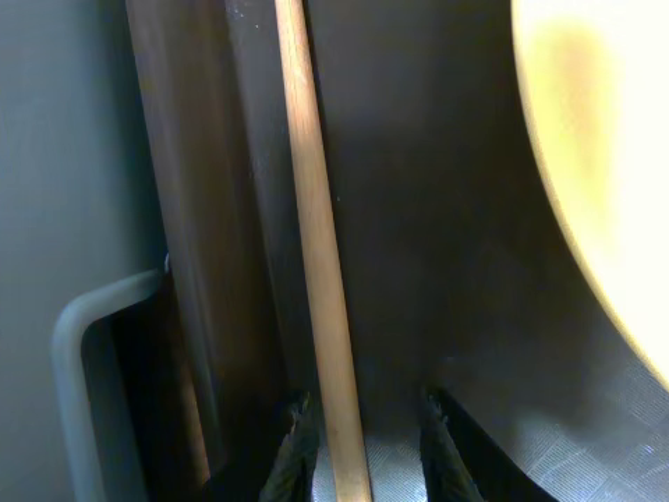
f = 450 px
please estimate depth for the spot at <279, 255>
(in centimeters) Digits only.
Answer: 9.9
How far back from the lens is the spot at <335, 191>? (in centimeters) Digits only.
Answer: 9.5
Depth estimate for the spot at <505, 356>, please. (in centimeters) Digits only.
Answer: 9.0
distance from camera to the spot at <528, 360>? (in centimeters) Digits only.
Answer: 8.9
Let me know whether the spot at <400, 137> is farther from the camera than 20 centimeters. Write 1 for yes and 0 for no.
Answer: 0
